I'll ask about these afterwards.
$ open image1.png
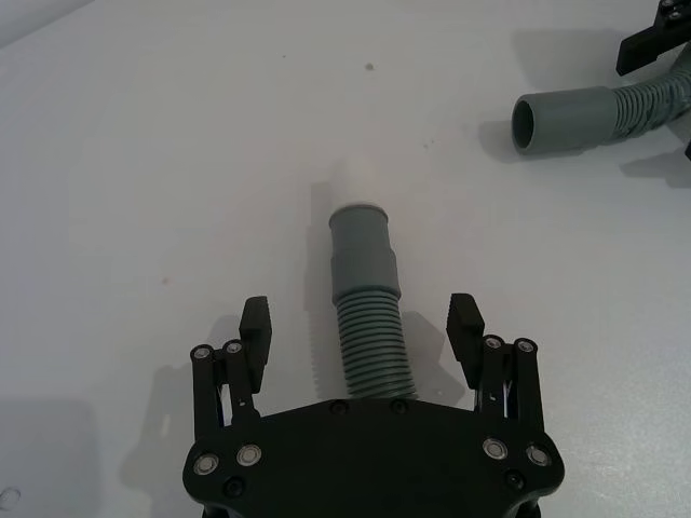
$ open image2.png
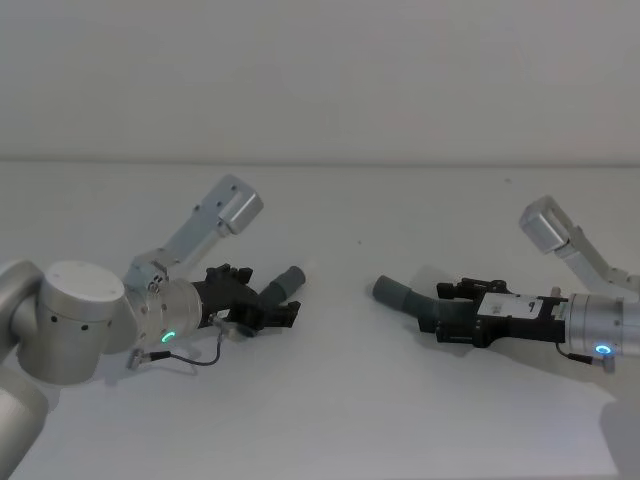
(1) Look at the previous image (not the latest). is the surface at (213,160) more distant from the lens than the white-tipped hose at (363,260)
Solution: yes
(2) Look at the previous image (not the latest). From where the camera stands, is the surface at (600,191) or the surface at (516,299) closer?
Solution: the surface at (516,299)
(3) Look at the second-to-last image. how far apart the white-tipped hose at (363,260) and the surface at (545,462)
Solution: 3 inches
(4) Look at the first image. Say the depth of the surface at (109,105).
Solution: 7 inches
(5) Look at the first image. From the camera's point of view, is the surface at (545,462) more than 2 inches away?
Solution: yes
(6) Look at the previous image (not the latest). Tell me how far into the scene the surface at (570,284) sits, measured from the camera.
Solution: 7 inches
